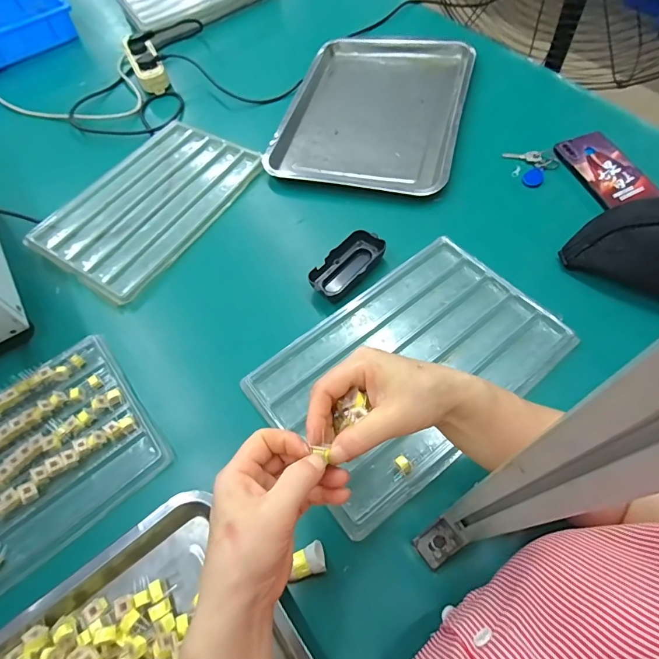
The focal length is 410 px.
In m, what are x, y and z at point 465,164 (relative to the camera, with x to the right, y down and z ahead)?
(0.201, -0.245, 0.603)

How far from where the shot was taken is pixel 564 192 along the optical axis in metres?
0.561

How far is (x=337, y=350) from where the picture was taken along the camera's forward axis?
479mm

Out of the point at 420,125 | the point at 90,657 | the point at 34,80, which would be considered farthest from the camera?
the point at 34,80

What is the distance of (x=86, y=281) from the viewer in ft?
1.801

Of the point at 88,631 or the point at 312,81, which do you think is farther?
the point at 312,81

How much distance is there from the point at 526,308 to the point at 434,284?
0.111 m

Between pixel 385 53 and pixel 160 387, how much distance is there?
2.340ft

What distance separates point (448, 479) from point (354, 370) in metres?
0.180

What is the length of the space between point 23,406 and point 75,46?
87.3 cm

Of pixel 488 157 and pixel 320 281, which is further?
pixel 488 157

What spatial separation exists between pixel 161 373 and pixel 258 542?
1.352ft

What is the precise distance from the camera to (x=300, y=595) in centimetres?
35.7

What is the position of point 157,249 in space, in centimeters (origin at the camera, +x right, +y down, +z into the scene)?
(-24.5, -11.5, 58.1)

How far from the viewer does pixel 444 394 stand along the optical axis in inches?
11.14

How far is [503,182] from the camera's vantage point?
1.934ft

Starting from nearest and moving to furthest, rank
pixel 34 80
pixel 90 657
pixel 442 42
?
1. pixel 90 657
2. pixel 442 42
3. pixel 34 80

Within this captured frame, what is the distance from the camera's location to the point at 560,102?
25.59 inches

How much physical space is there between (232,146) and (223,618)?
646mm

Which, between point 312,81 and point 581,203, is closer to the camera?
point 581,203

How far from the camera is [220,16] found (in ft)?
2.956

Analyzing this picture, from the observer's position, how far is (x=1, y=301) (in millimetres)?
478

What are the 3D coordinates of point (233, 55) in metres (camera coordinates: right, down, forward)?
(-0.210, -0.599, 0.890)
